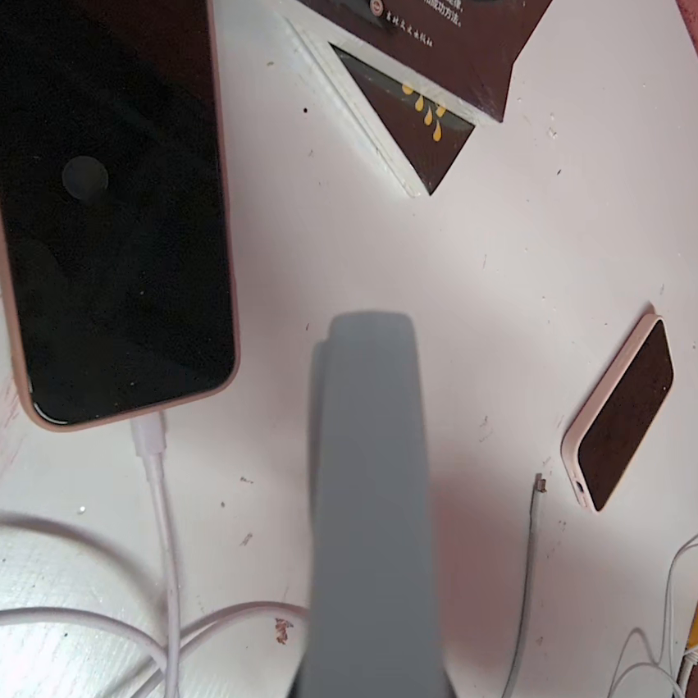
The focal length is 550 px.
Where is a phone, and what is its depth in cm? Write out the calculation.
Position in the image: (613, 420)
Edge pixels: (574, 491), (664, 327)
Apparent size = √((664 - 574)² + (491 - 327)²) = 187 px
Real size ≈ 15.2 cm
Depth = focal length · real size / apparent size = 550 · 15.2 / 187 = 44.7 cm
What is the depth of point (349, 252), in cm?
25.5
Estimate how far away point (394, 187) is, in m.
0.268
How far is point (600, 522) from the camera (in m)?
0.447
